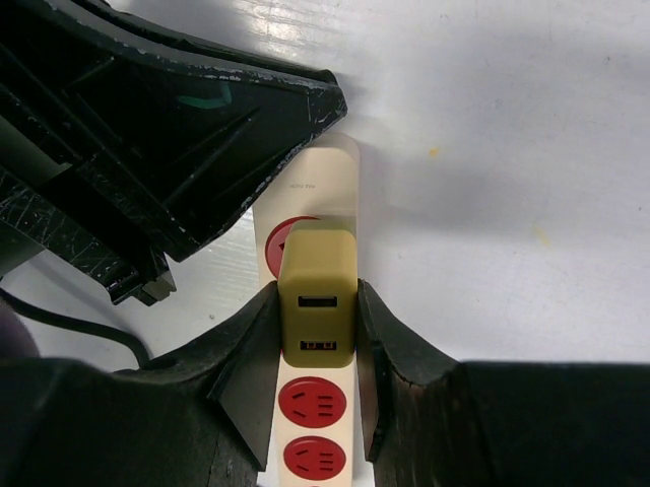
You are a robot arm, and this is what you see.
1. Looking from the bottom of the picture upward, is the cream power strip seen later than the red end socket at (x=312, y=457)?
Yes.
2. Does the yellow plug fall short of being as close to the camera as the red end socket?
No.
